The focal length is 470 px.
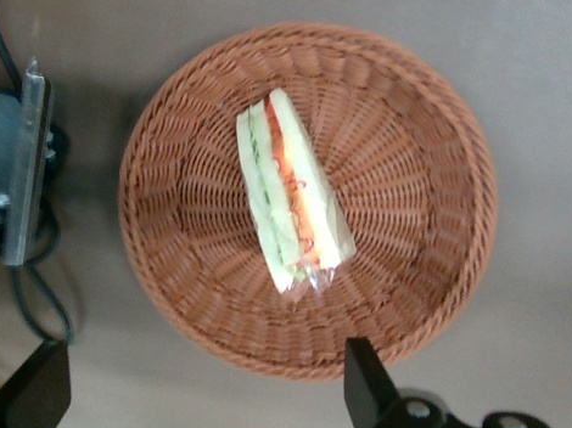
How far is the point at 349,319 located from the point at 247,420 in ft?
0.57

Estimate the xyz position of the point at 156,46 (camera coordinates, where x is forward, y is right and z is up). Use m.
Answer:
(0.387, -0.109, 0.141)

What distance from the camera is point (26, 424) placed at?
0.11 meters

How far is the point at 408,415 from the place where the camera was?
110mm

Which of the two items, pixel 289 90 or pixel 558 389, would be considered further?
pixel 558 389

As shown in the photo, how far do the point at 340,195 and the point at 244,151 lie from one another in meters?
0.09

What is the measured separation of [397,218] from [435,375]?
17.5 centimetres

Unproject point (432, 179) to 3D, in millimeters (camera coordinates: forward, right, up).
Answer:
(393, 121, 29)

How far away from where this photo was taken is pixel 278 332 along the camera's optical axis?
17.29 inches

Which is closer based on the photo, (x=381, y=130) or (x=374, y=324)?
(x=381, y=130)

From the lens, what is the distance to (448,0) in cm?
36.1

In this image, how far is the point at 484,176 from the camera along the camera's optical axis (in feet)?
1.14

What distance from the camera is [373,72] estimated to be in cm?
34.7

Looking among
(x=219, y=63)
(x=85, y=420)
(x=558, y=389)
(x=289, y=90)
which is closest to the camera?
(x=219, y=63)

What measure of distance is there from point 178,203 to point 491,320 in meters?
0.31

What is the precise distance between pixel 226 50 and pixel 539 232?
30.7 cm

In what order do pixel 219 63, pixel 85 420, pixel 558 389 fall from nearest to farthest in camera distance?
pixel 219 63 < pixel 558 389 < pixel 85 420

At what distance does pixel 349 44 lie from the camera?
323 mm

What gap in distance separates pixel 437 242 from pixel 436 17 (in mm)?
181

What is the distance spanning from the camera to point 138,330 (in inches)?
18.86

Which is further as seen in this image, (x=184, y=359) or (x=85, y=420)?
(x=85, y=420)

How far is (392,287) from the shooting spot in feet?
1.41

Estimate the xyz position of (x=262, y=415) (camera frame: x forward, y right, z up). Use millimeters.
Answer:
(503, -25, -210)
